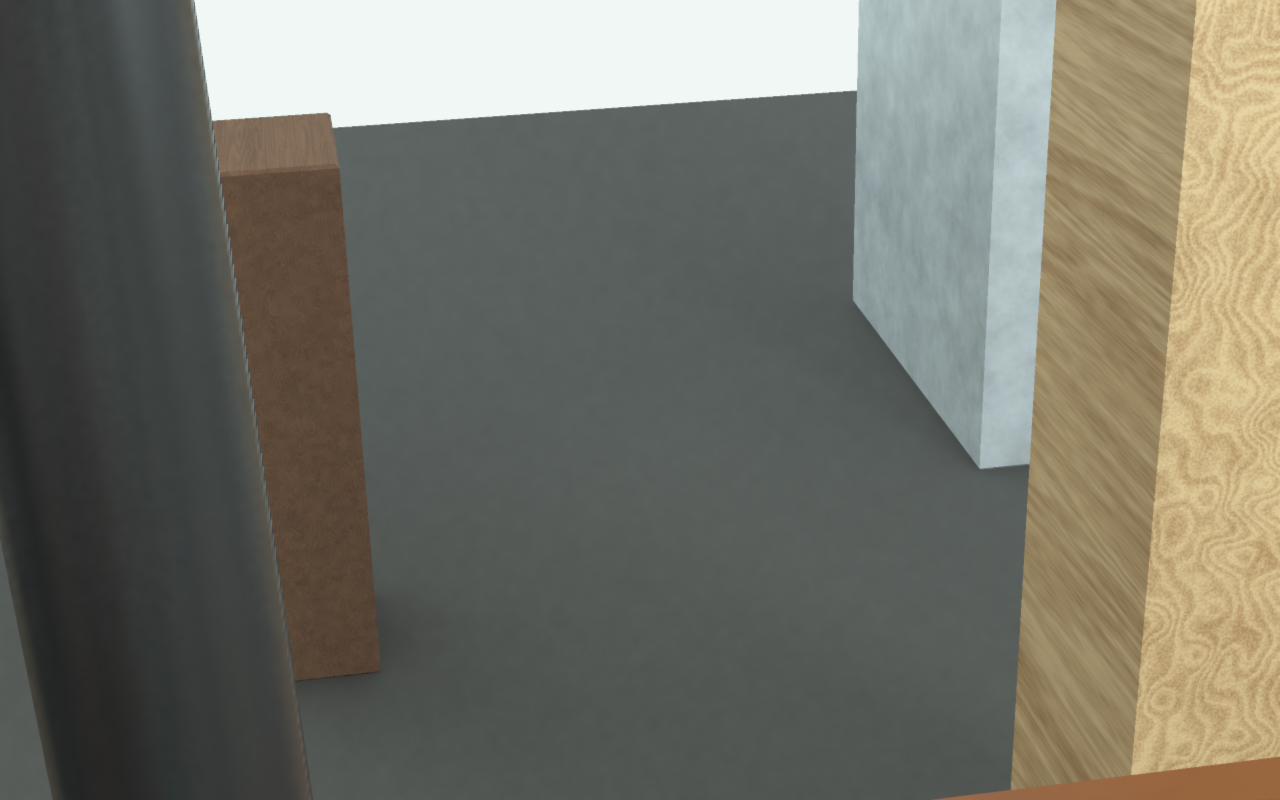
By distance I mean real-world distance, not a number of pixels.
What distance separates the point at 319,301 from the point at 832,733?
725 millimetres

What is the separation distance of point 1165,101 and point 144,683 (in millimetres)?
1143

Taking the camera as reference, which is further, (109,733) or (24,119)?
(109,733)

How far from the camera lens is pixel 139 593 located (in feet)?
1.213

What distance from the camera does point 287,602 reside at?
2404 mm

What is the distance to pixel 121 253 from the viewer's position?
34.9 cm

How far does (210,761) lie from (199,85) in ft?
0.397

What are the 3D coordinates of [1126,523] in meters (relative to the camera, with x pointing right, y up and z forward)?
(0.351, -0.089, 1.540)

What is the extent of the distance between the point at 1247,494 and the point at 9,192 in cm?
127.2

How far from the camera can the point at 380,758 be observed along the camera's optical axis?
230.2cm

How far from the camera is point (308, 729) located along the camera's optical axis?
7.735 feet

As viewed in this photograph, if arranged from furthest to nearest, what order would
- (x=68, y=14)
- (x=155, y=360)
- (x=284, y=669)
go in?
1. (x=284, y=669)
2. (x=155, y=360)
3. (x=68, y=14)

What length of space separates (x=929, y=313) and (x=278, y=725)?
273.1 cm

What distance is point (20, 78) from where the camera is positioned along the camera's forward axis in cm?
33.6

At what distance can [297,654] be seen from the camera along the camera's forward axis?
2.432 m

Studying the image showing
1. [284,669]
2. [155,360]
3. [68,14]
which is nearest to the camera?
[68,14]

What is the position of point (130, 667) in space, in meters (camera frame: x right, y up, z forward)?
(-0.089, -0.047, 0.375)

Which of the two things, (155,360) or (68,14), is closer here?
(68,14)

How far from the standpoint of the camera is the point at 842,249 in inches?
146.86

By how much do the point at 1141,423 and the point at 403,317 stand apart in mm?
2124

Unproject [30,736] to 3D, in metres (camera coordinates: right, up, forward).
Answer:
(-0.673, -0.371, 2.357)

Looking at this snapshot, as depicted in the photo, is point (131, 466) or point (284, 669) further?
point (284, 669)

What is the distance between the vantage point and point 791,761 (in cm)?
227.9
